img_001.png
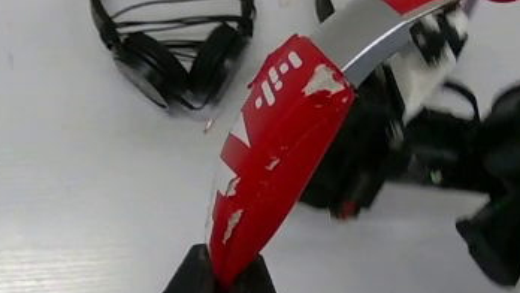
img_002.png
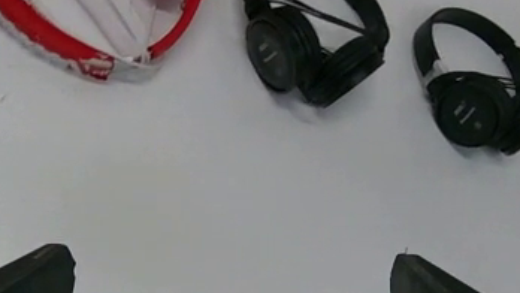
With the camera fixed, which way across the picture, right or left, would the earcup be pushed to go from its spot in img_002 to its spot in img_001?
left

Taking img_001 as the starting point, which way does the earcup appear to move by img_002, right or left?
right

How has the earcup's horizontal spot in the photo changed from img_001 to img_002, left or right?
right

